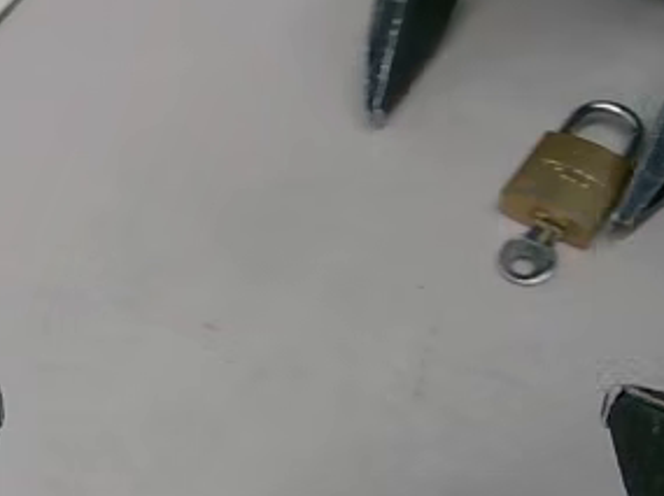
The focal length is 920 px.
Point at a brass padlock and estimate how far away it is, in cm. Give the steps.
Position in the image: (567, 187)
Opposite edges: (526, 161), (604, 220)
Size in the image = √((604 - 526)² + (220 - 161)²) = 98 px
Real size ≈ 2.3 cm
Depth = focal length · real size / size in the image = 920 · 2.3 / 98 = 21.6 cm
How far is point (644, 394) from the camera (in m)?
0.100
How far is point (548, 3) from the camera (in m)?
0.249
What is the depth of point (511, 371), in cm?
19.9
